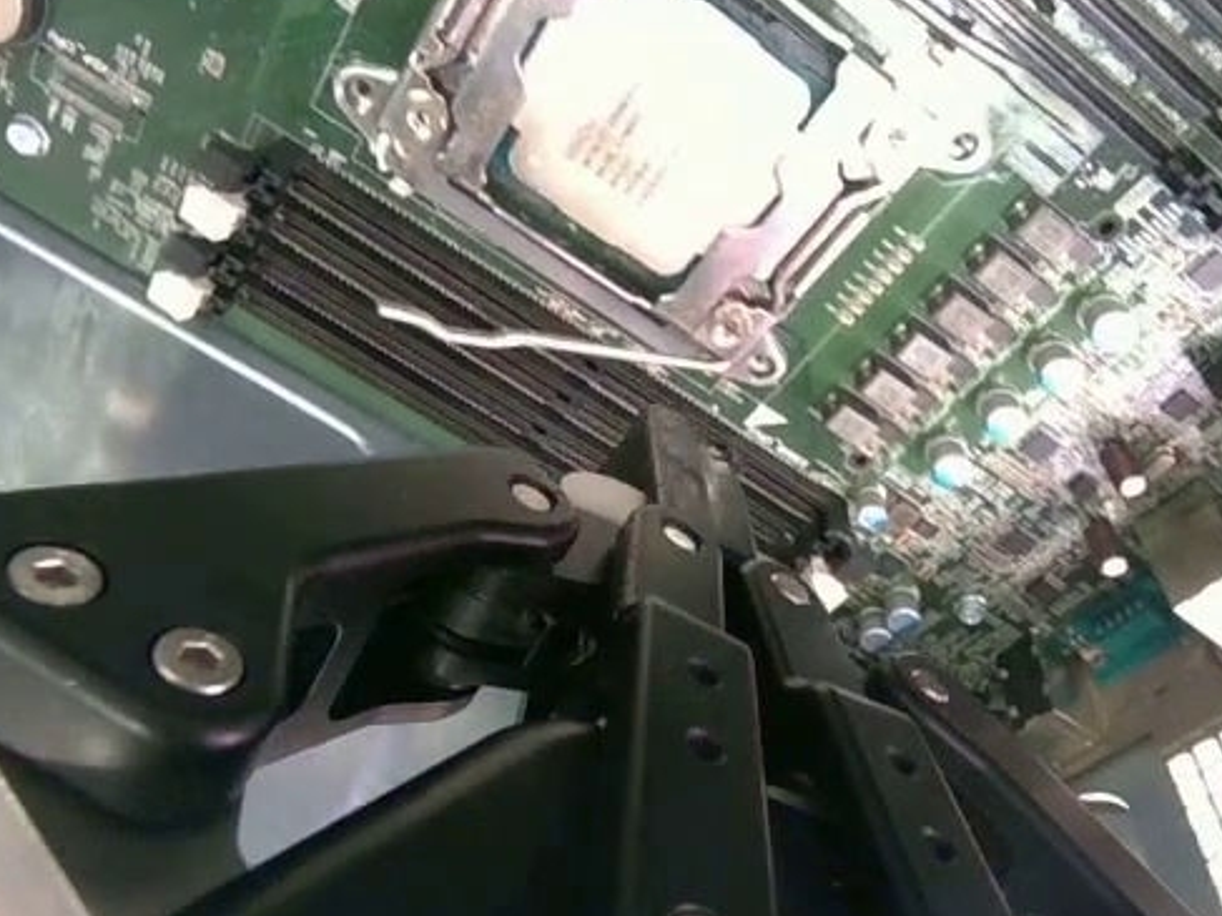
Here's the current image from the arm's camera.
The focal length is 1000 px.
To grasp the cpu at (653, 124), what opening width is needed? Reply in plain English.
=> Maybe 4.8 cm.
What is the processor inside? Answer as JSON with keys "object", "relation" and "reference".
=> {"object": "processor", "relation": "in", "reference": "metal-framed socket"}
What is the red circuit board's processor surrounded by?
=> The circuit board is green, not red, and its processor is surrounded by a metal frame.
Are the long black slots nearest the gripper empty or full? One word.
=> Empty
